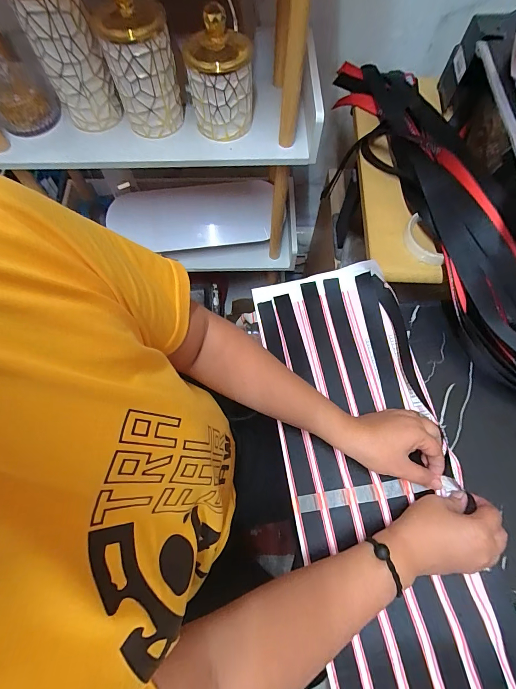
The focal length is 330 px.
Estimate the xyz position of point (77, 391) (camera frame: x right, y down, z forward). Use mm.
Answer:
(-104, 28, 187)

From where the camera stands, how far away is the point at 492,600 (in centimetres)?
36.1

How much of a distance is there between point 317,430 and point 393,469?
91 millimetres

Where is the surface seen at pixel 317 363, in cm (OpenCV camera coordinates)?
(8.3, 2.8, 46.3)

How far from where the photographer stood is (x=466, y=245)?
0.460m

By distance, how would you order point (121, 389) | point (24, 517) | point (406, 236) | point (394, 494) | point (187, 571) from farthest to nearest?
point (406, 236)
point (394, 494)
point (187, 571)
point (121, 389)
point (24, 517)

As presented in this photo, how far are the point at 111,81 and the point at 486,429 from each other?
80.3 centimetres

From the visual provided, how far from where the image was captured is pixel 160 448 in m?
0.234

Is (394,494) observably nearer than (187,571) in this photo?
No

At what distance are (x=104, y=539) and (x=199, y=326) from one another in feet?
0.716

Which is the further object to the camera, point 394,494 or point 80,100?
point 80,100

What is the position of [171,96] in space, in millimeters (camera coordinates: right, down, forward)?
(-146, -417, 567)

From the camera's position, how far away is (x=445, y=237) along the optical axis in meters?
0.467

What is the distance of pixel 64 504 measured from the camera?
0.184m

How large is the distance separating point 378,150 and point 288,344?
37.7 cm

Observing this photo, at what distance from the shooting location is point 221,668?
26.0cm

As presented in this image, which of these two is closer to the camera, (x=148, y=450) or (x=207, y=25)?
(x=148, y=450)

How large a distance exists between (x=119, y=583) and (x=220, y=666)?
0.447 ft

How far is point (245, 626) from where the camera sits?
28.3 centimetres

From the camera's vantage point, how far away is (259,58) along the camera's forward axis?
0.570 m

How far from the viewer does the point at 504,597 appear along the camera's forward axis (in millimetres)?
362

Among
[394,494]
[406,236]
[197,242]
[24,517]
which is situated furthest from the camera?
[197,242]

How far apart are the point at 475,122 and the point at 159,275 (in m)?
0.632
